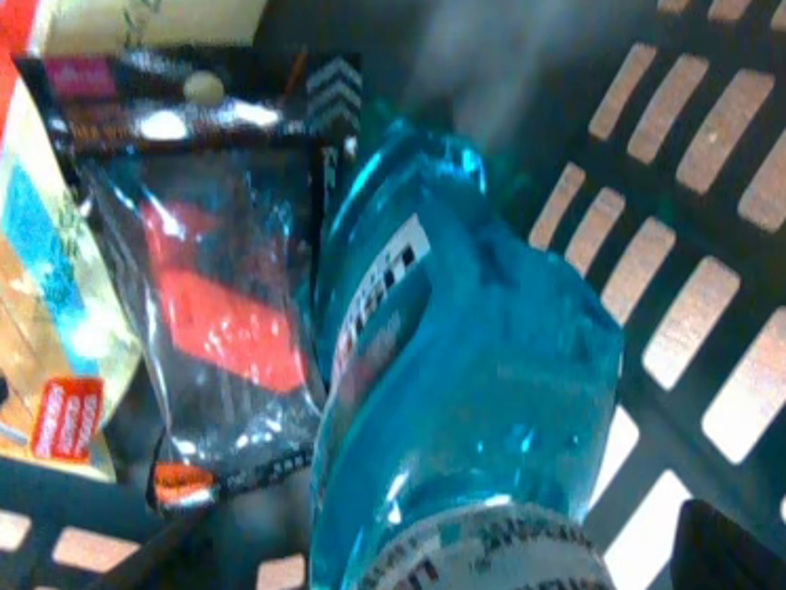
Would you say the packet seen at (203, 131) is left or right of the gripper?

left

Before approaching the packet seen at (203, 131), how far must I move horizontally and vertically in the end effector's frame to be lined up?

6.3cm left; 3.4cm up

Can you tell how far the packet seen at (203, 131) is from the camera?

17.3cm

